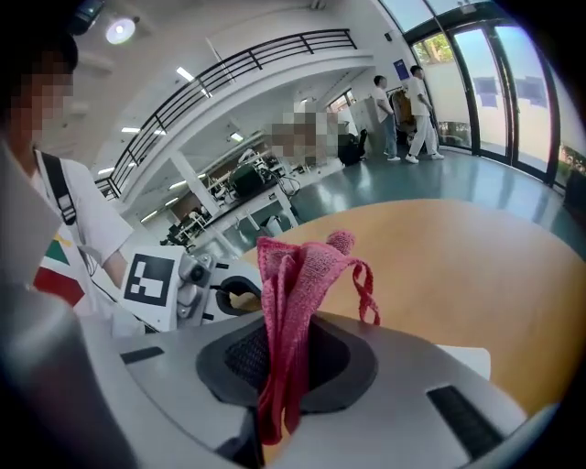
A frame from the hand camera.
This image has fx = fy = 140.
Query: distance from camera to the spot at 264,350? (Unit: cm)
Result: I'd estimate 7.9 centimeters.
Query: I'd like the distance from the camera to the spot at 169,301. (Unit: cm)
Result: About 10.9 centimeters.
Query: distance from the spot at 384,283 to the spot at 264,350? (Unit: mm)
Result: roughly 161 millimeters
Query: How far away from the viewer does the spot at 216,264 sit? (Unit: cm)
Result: 16.3 centimeters or so.
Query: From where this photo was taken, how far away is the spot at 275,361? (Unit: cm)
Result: About 7.7 centimeters from the camera.
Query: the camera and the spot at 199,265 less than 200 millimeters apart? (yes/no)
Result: yes
